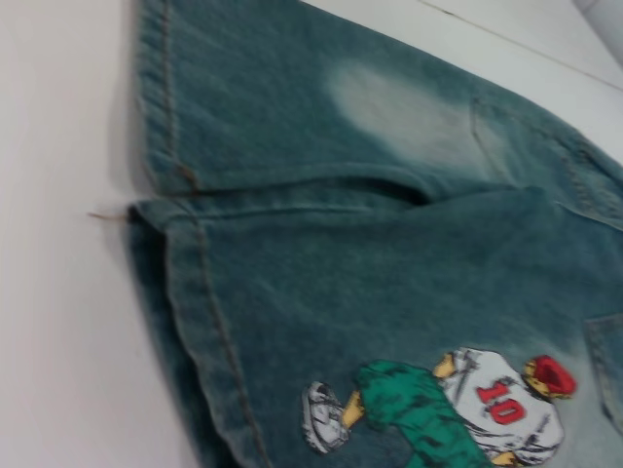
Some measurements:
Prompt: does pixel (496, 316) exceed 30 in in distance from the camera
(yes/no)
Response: No

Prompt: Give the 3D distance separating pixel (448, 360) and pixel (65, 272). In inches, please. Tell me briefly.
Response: In the real scene, pixel (448, 360) and pixel (65, 272) are separated by 6.6 in, point to point.

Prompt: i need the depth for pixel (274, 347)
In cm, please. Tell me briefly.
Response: Relative to the camera, pixel (274, 347) sits at a depth of 21.4 cm.

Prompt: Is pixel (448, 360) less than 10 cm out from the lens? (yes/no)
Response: No

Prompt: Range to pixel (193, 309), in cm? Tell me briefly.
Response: Pixel (193, 309) is at a depth of 20.7 cm.

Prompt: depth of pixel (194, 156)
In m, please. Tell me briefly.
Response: In camera coordinates, pixel (194, 156) has a depth of 0.255 m.

